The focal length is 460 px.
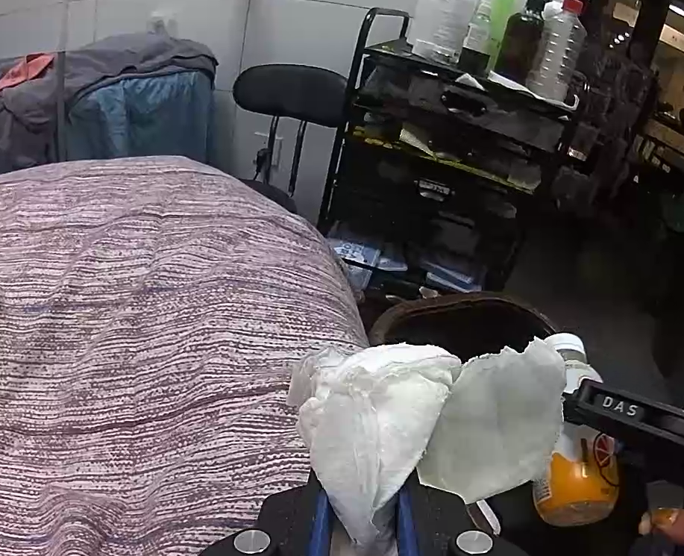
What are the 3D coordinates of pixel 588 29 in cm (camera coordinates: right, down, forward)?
(145.0, -158.0, 220.6)

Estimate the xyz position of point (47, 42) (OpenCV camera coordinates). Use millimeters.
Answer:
(-1091, -914, 1281)

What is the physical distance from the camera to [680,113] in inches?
122.41

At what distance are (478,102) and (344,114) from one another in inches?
8.13

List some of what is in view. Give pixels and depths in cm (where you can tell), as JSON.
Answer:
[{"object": "black stool", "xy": [289, 97], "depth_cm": 98.9}, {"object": "crumpled white tissue", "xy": [387, 429], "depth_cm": 9.5}, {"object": "black wire trolley", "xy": [453, 153]}]

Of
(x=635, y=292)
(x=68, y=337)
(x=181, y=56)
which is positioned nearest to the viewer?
(x=68, y=337)

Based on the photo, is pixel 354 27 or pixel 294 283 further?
pixel 354 27

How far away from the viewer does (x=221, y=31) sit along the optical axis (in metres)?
1.15

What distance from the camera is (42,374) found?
24.4cm

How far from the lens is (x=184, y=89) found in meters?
0.95

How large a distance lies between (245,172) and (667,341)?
1852 millimetres

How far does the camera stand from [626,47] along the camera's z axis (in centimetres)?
225.5

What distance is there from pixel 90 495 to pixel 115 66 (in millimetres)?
882

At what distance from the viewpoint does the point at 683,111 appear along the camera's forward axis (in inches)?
121.21

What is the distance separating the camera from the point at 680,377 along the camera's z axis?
4.387ft

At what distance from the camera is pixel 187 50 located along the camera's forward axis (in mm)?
1010

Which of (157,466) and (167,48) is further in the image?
(167,48)

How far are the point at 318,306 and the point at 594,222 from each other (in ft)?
9.70
